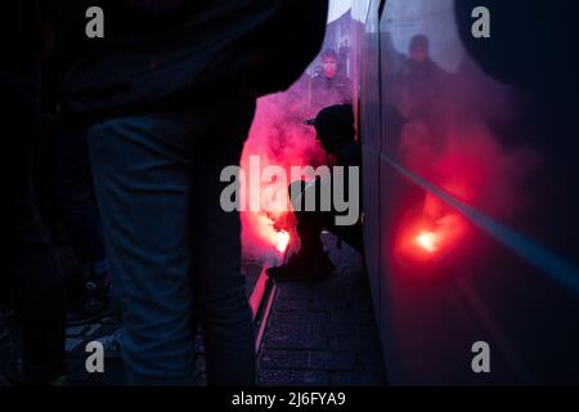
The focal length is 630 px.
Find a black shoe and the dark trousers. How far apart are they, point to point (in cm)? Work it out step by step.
Black shoe: pixel (303, 268), depth ≈ 312.9 cm
Dark trousers: pixel (174, 241), depth ≈ 133.5 cm
Difference in the image plane ≈ 38.8 cm
Depth difference = 312.9 - 133.5 = 179.4 cm
Straight-line distance = √(difference in the image plane² + depth difference²) = √(38.8² + 179.4²) = 183.5 cm
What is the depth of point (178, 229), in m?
1.339
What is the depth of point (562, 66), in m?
0.875
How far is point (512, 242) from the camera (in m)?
0.963
